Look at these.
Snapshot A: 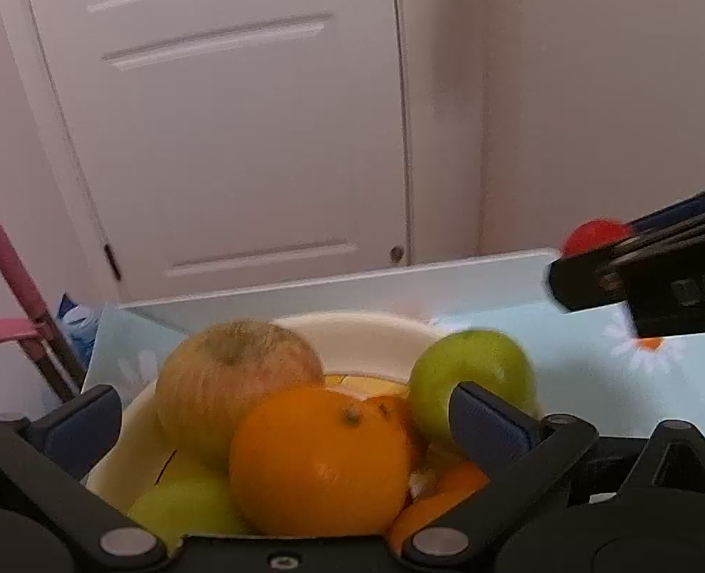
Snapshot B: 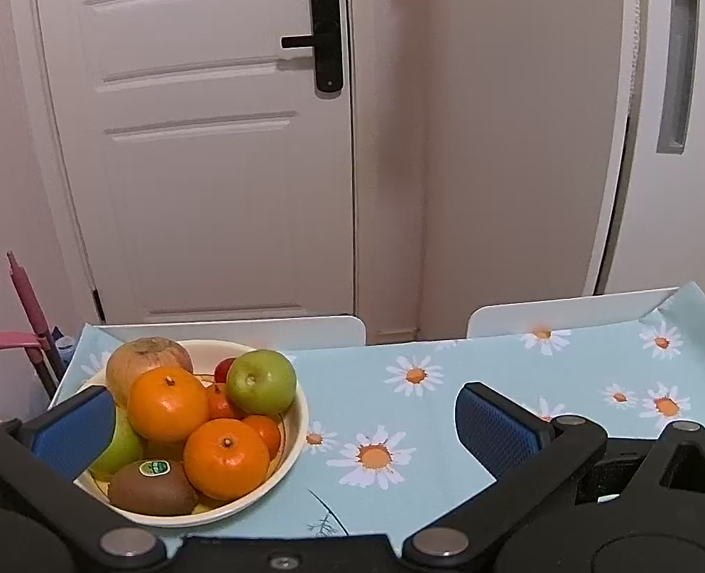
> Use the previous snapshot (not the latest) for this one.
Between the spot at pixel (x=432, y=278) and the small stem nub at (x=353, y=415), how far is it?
Measured point to point, the small stem nub at (x=353, y=415) and the spot at pixel (x=432, y=278) are 14.7 centimetres apart.
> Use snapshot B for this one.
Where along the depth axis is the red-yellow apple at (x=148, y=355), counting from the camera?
The red-yellow apple at (x=148, y=355) sits 39.9 centimetres from the camera.
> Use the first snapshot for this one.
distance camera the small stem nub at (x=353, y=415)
The distance from the camera to the small stem nub at (x=353, y=415) is 16.7 centimetres.
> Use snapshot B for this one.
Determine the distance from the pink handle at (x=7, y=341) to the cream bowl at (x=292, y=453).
The 3D distance between the pink handle at (x=7, y=341) and the cream bowl at (x=292, y=453) comes to 45.2 centimetres.
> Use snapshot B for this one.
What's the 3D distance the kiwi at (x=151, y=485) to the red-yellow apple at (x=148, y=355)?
The Euclidean distance from the kiwi at (x=151, y=485) to the red-yellow apple at (x=148, y=355) measures 11.4 centimetres.
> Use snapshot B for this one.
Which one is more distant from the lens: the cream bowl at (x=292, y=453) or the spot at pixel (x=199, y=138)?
Comparing the spot at pixel (x=199, y=138) and the cream bowl at (x=292, y=453), the more distant object is the spot at pixel (x=199, y=138).
